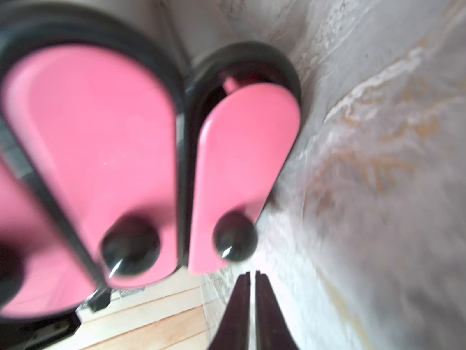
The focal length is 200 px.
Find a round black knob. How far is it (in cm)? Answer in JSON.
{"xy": [235, 235], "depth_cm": 11.7}
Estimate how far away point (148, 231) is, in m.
0.11
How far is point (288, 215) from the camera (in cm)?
13.6
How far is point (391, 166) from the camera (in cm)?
7.1
